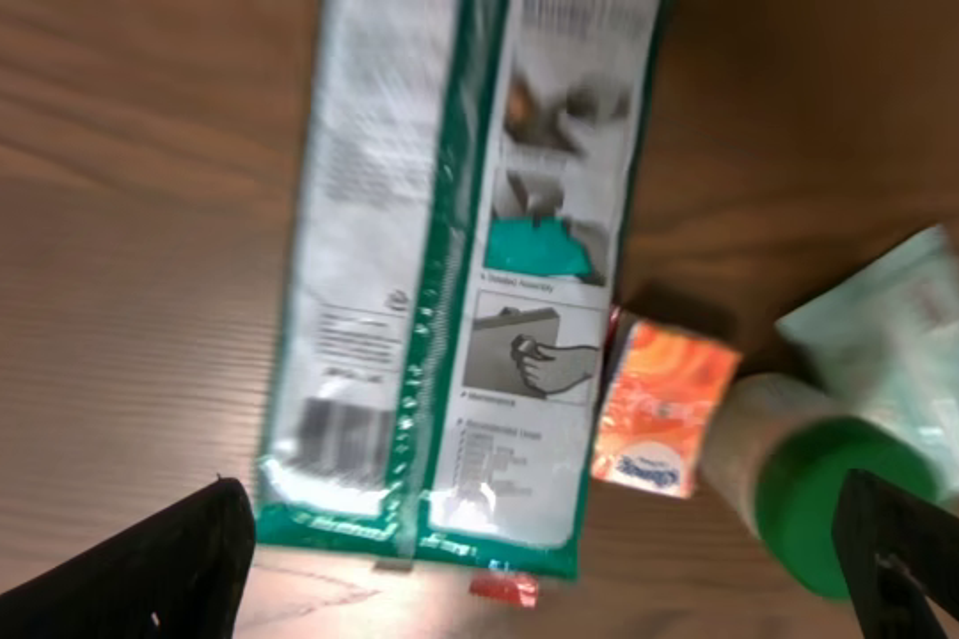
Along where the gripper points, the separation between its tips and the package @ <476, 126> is sixteen centimetres.
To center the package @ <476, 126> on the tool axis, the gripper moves two centimetres to the left and five centimetres up.
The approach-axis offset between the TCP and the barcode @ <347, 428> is twelve centimetres.
